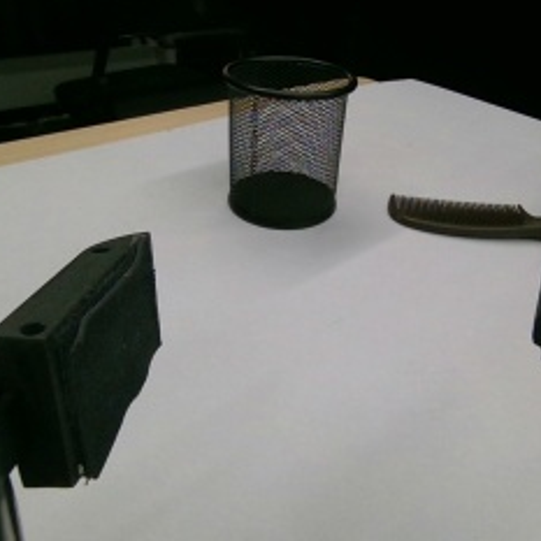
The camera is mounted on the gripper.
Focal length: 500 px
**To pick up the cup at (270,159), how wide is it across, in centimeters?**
7.4 cm

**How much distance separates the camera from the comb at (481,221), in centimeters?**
37.5 cm

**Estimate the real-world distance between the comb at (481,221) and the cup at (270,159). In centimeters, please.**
16.4 cm

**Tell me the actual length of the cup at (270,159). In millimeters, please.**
127 mm

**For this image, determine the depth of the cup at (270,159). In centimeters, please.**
33.3 cm

